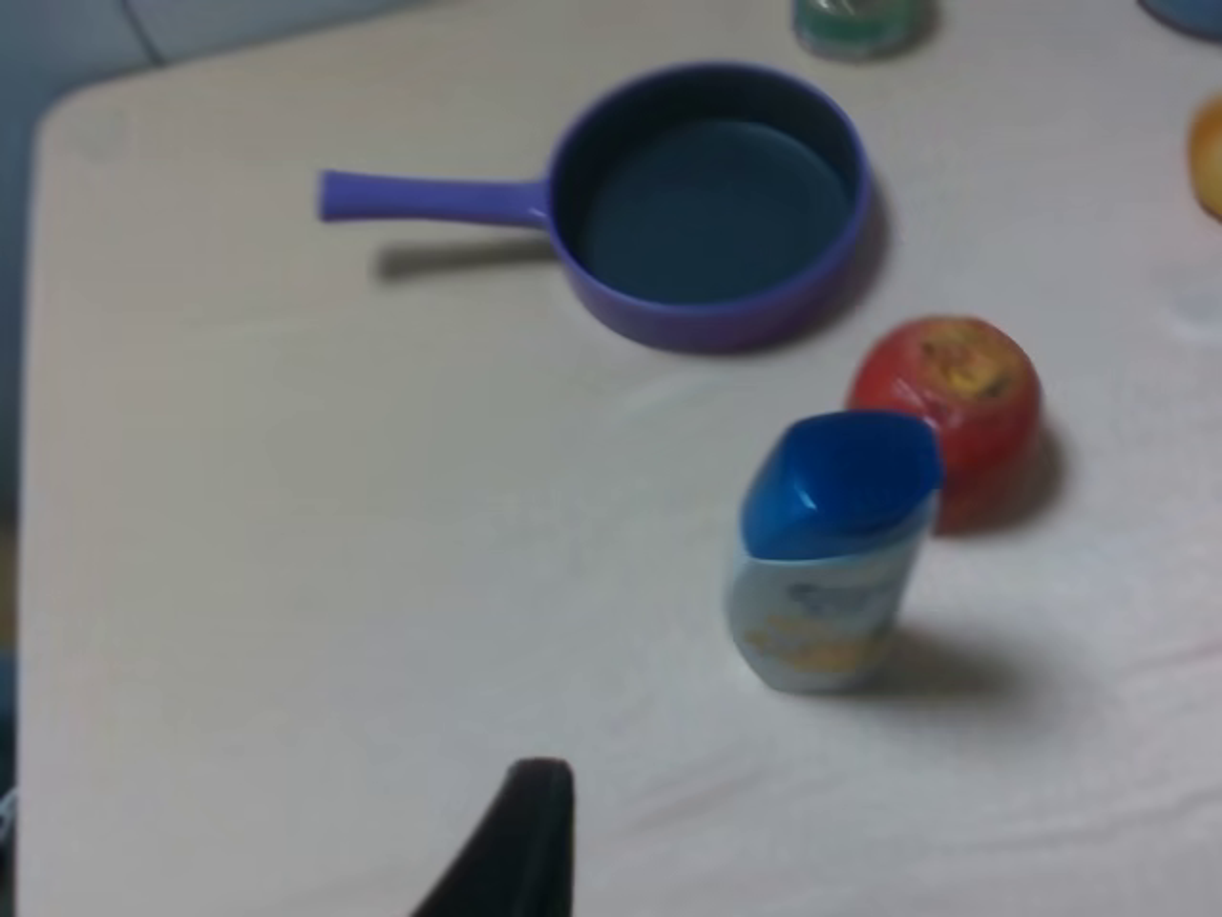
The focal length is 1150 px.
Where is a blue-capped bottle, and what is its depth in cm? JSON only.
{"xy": [842, 497], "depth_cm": 28.5}
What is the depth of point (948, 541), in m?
0.449
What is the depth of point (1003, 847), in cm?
39.8
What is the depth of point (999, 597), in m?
0.438
